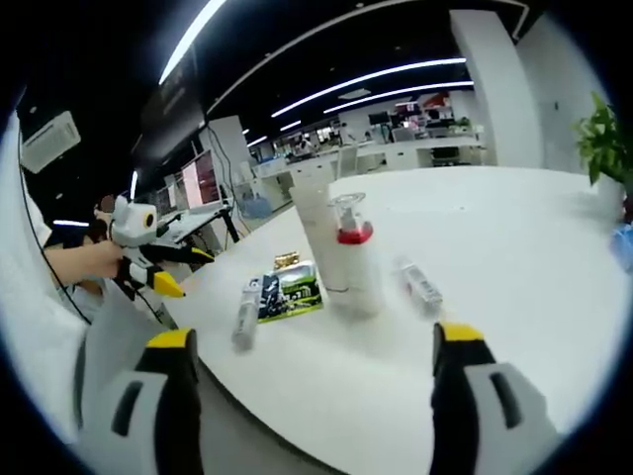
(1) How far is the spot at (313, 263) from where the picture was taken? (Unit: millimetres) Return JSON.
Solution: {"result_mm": 445}
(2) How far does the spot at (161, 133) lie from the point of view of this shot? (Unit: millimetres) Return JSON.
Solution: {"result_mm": 631}
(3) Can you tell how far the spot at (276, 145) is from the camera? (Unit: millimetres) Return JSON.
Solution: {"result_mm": 5275}
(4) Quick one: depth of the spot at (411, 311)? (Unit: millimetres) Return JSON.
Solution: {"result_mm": 250}
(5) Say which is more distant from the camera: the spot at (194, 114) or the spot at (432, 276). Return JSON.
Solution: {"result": "spot at (194, 114)"}
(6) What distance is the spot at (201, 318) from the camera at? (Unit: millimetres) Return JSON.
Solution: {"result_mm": 369}
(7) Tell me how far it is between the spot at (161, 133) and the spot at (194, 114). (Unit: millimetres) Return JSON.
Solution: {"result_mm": 299}
